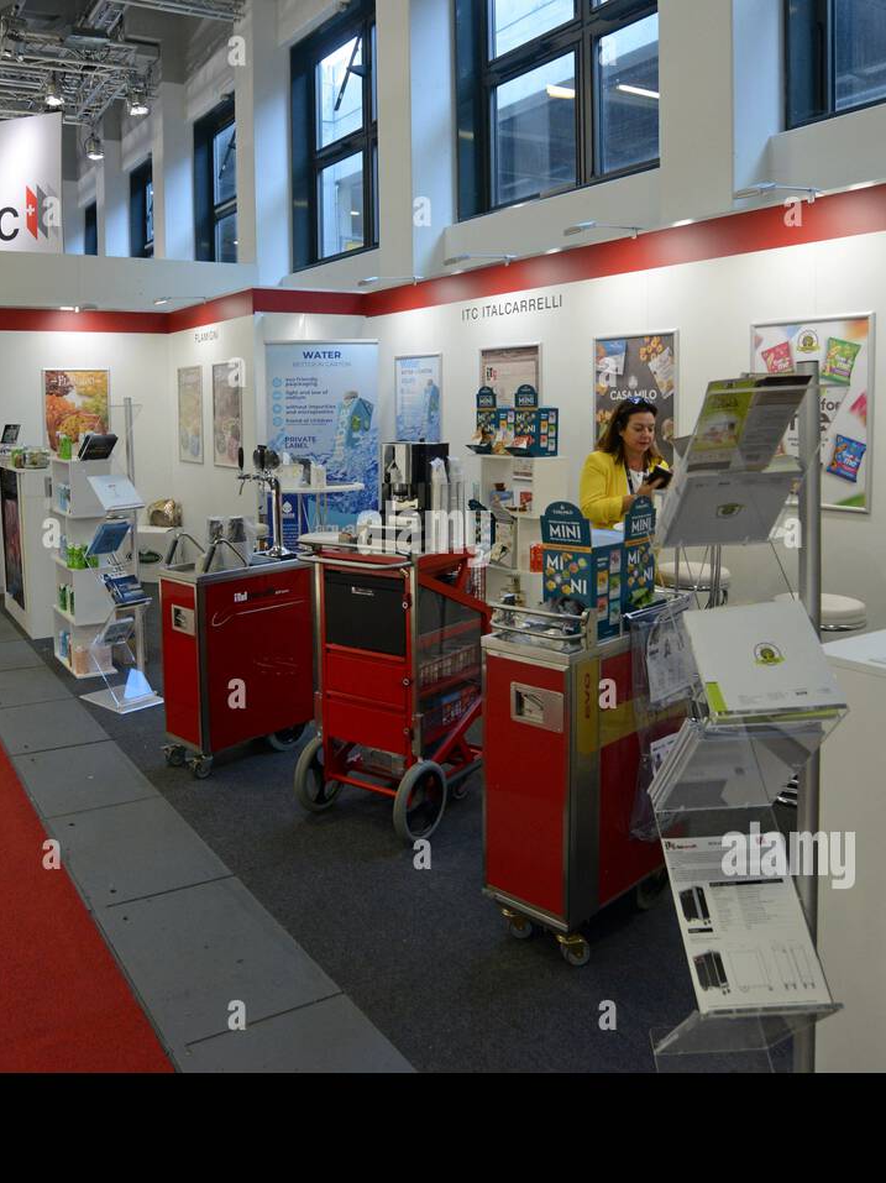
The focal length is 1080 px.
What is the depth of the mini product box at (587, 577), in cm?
309.8
